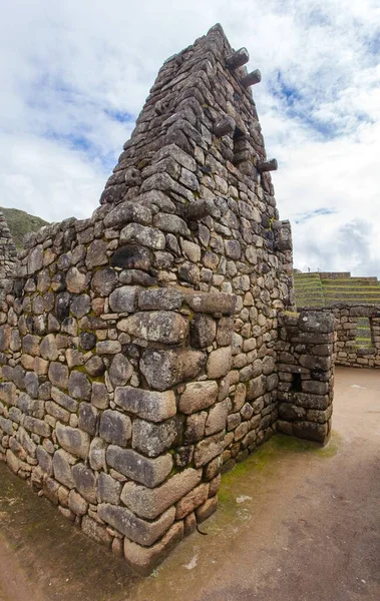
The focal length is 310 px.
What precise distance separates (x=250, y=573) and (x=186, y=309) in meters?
2.53

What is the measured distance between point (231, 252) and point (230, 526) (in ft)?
11.2

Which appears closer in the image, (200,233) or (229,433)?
(200,233)

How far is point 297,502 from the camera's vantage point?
3971mm

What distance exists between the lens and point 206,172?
4.21 m

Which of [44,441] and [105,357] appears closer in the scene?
[105,357]

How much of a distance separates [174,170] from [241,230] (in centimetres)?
167

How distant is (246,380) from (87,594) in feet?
10.4

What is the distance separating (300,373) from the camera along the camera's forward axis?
5.68m

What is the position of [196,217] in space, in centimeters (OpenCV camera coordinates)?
(7, -97, 359)

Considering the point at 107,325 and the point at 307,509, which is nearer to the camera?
the point at 107,325

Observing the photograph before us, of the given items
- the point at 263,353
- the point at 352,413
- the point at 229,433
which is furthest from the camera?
the point at 352,413

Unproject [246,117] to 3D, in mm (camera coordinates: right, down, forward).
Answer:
(1024, -3338, 5605)

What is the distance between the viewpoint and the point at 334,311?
43.4 ft

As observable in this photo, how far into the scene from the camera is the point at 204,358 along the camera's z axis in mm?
3139

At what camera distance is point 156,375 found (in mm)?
2693

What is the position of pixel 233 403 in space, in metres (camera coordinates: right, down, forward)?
(0.65, 1.55, 4.64)

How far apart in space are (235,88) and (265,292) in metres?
3.62

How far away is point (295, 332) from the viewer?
5754mm

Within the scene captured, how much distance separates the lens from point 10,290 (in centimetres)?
478

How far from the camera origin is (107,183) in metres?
4.71

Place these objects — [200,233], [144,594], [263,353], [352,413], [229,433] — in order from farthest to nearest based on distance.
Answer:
1. [352,413]
2. [263,353]
3. [229,433]
4. [200,233]
5. [144,594]

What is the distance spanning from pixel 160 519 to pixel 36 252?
354cm
